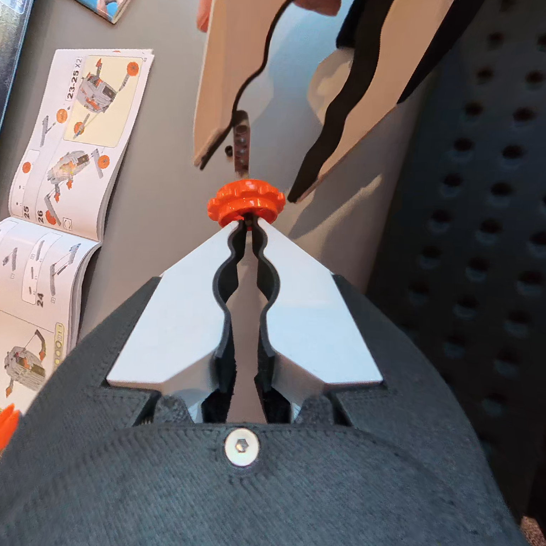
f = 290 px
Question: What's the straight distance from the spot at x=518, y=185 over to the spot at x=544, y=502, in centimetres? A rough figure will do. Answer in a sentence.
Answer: The distance from the spot at x=518, y=185 to the spot at x=544, y=502 is 33 centimetres.

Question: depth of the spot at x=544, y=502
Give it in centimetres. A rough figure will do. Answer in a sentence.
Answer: Seen from the camera, the spot at x=544, y=502 lies at a depth of 31 centimetres.

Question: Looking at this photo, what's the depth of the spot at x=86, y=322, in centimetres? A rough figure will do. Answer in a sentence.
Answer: The range from the camera to the spot at x=86, y=322 is 25 centimetres.

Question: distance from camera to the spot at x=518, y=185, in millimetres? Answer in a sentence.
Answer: From the viewpoint of this photo, the spot at x=518, y=185 is 162 millimetres away.

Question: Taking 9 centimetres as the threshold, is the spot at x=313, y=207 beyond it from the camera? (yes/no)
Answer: yes

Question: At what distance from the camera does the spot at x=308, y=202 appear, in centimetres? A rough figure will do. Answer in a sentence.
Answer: Measured from the camera, the spot at x=308, y=202 is 21 centimetres away.

